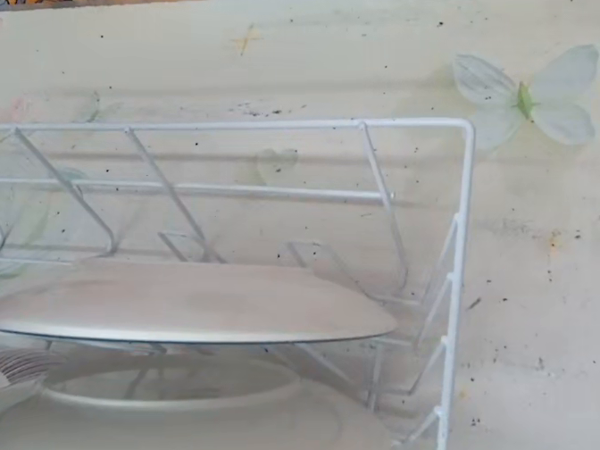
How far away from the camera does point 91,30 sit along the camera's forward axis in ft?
2.021

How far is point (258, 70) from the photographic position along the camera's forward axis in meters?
0.508

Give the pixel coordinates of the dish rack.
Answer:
(137,137)

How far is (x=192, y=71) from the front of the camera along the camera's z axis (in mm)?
535

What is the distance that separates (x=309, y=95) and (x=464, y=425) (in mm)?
262

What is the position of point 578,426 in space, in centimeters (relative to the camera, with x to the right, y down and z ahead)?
(14.5, 9.7, 30.2)

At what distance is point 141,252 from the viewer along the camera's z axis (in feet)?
1.525

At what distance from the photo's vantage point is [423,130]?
1.382ft

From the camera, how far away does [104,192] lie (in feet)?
1.663

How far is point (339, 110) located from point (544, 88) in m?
0.152

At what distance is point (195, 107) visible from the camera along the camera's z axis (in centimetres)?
51.4

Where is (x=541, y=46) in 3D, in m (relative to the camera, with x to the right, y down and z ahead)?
(0.179, -0.122, 0.416)

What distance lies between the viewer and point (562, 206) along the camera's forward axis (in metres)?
0.358
